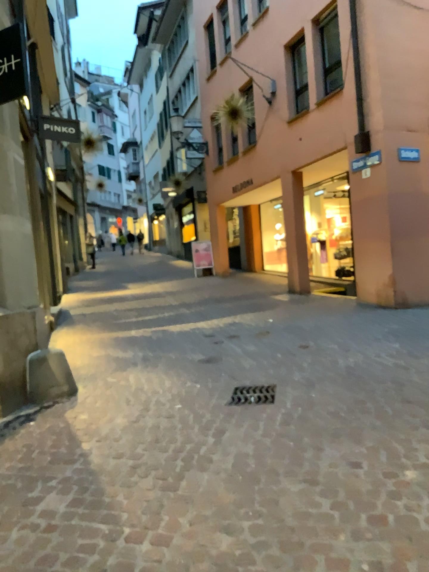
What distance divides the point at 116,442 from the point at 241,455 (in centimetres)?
86

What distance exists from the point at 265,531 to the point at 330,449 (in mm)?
856

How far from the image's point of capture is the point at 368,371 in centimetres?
423

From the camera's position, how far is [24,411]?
376 centimetres

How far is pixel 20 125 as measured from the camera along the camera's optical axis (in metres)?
4.32

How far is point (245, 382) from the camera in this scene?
427 cm

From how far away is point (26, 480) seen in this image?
2717 millimetres

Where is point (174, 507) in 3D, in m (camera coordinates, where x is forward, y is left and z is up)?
(2.34, 0.19, -1.11)

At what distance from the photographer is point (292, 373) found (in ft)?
14.5

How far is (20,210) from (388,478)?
12.0 feet

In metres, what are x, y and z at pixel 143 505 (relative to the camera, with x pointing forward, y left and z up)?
(2.38, 0.35, -1.12)

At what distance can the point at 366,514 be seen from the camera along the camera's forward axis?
2129mm

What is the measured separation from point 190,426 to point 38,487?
1055mm

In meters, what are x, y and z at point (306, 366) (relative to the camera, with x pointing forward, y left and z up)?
(4.60, -0.89, -0.83)

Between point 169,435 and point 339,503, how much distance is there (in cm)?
129

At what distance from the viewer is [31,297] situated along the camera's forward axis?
437cm

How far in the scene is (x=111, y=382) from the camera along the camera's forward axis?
14.6 feet
